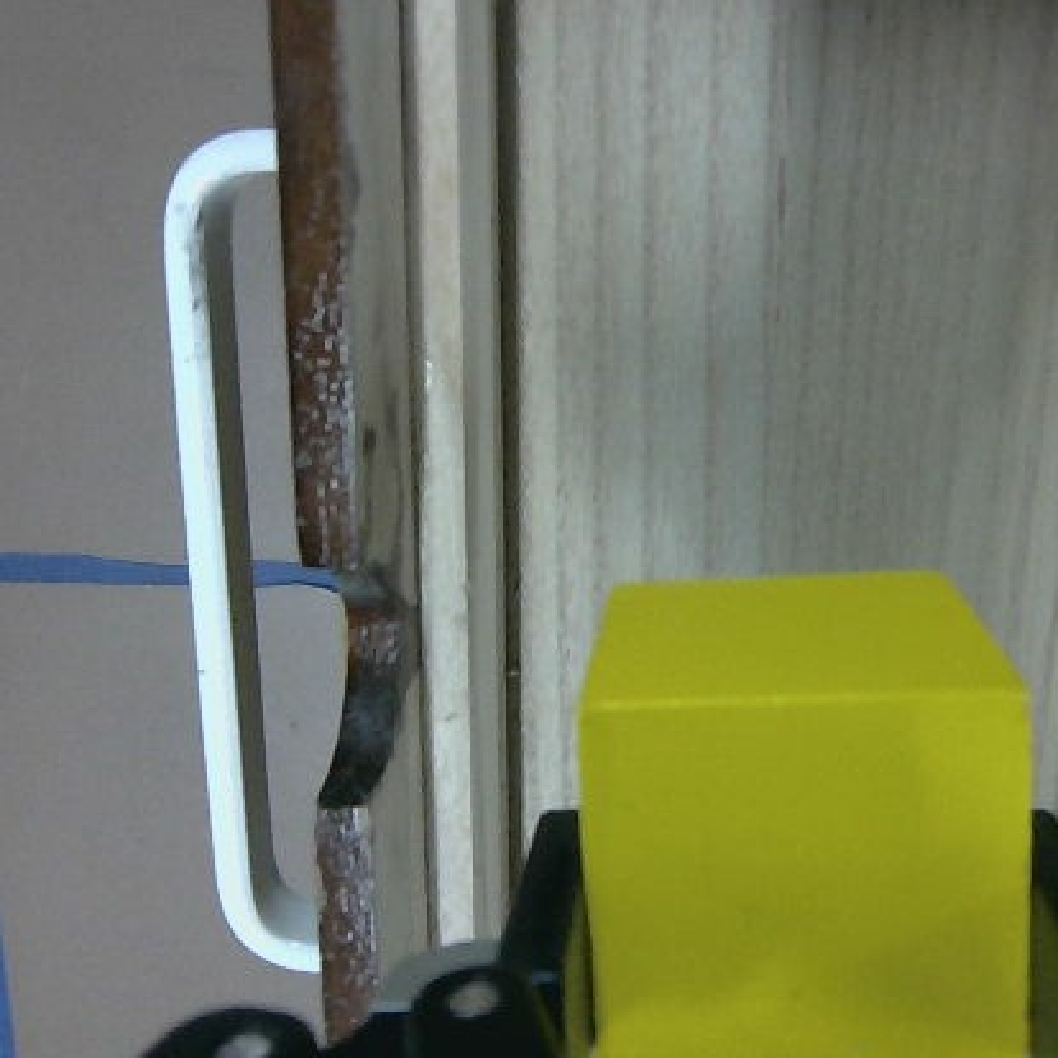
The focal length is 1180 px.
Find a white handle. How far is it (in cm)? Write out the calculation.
Pixel: (272, 918)
Edges: (216, 140), (260, 954)
Span in the image = √((260 - 216)² + (954 - 140)²) = 815 px
Physical span ≈ 15.9 cm
Distance from the camera = focal length · physical span / span in the image = 1180 · 15.9 / 815 = 23.0 cm
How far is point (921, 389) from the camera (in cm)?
24.4
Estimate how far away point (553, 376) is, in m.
0.241
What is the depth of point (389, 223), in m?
0.188
